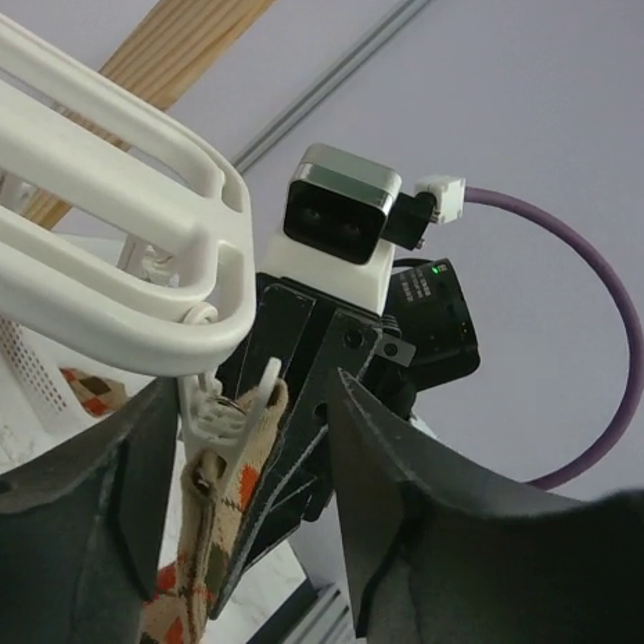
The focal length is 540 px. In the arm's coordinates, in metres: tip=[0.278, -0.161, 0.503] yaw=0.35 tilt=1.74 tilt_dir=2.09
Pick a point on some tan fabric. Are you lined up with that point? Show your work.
Tan fabric: pixel (200, 578)
Going straight down, the gripper lands at: (205, 414)
Error right in the image: about 0.033 m
Error up in the image: about -0.023 m
Image right, in the arm's axes = (cos(yaw), sin(yaw)) = (cos(0.35), sin(0.35)) = (0.939, 0.343)
Image up, in the arm's axes = (-sin(yaw), cos(yaw)) = (-0.343, 0.939)
Move = error right * image right + error up * image up = 0.033 * (0.939, 0.343) + (-0.023) * (-0.343, 0.939) = (0.039, -0.010) m
Target = tip + move = (0.278, -0.161) + (0.039, -0.010) = (0.317, -0.171) m
Distance to move = sqrt(0.039^2 + (-0.010)^2) = 0.040 m
Lined up (within 0.02 m)? 0.040 >= 0.02, so no
